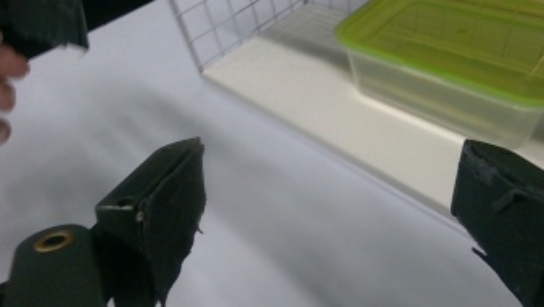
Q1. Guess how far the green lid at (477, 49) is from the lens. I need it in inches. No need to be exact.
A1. I'd estimate 11 in.

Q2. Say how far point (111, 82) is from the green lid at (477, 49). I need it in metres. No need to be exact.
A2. I'd say 0.35 m.

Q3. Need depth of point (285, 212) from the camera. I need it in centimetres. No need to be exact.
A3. The camera is 23 cm from point (285, 212).

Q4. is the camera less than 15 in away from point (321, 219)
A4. Yes

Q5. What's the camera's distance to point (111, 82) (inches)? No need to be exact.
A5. About 15 in.

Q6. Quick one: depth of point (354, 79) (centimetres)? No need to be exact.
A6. 27 cm.

